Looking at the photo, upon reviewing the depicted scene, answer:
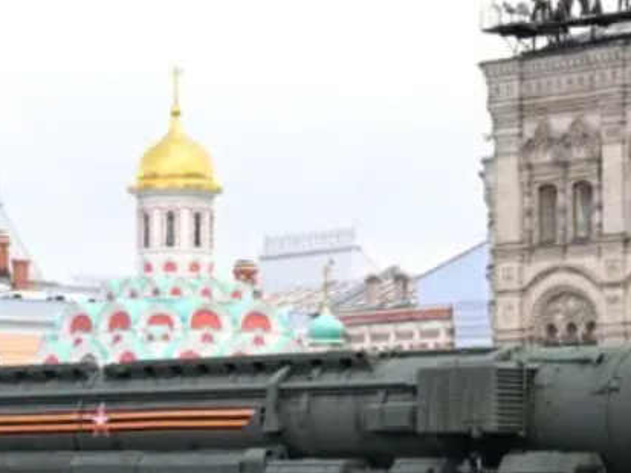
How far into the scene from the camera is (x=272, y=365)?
37.1m

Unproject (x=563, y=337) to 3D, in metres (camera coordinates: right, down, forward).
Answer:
(6.49, 2.66, 75.50)

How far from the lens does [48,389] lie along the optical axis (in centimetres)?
3988

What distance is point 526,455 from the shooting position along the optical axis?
3351 centimetres

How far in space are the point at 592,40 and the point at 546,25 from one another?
1.79 metres

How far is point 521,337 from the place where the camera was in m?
76.4

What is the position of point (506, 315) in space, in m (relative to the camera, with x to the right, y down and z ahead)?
(5.07, 2.09, 76.55)

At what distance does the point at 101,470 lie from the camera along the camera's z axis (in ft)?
124

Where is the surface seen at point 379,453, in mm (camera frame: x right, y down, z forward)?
(783, 2668, 35350)

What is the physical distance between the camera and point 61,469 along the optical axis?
126 feet

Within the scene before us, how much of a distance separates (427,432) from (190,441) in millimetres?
4159

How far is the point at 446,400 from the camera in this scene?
3419cm

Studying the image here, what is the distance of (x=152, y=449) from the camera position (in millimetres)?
37902

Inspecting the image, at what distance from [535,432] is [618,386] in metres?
1.35

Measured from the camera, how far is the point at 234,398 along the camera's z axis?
37.0 meters

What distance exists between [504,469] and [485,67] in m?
43.5
